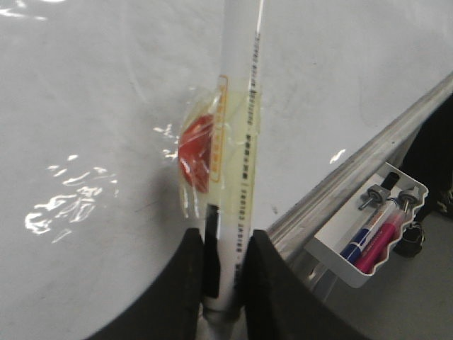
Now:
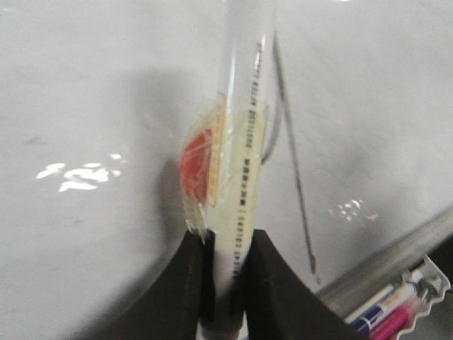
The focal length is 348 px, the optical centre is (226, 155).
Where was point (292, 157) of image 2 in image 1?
hidden
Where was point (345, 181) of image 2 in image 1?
[286, 112]
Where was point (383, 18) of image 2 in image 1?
out of view
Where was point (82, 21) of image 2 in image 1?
out of view
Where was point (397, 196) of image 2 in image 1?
[344, 115]
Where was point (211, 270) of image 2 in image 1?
moved
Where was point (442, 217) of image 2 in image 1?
[394, 125]
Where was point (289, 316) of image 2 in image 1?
on the gripper
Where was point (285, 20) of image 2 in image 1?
out of view
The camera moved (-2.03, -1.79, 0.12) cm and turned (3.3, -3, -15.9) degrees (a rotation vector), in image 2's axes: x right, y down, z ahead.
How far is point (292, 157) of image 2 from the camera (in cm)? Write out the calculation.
Match in image 1: hidden, so can't triangulate
Depth ≈ 18.9 cm
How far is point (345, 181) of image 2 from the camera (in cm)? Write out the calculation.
Match in image 1: (286, 112)
Lens distortion: small
Without the rotation = (286, 112) rotated by (-3.3, 3, 15.9) degrees = (311, 152)
Parallax in x = 311 - 345 = -34 px
Pixels from centre = 311 - 226 = 85 px
Depth = (focal length * move right - pixels from centre * move ahead) / parallax = (348 * (-2.03) - 85 * 0.12) / (-34) = (-706.44 - 10.2) / (-34) = -716.64 / (-34) = 21.1 cm
